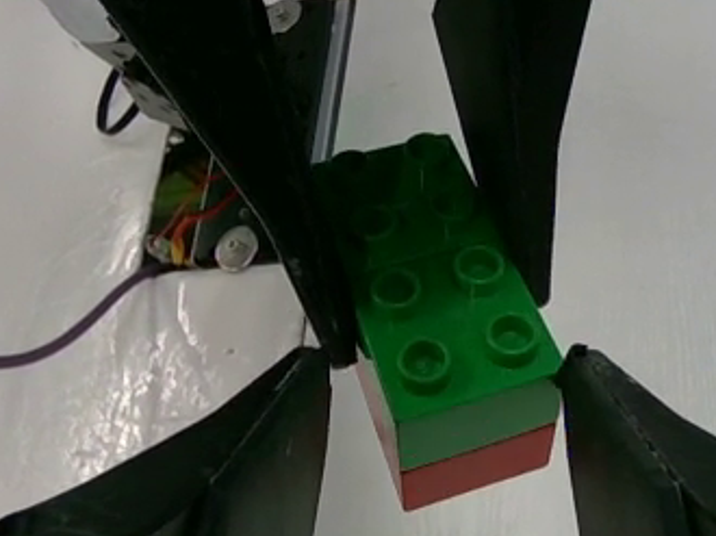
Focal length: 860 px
What's the minimum gripper opening that fits around the green brick at [463, 352]? I need it in cm.
3.1

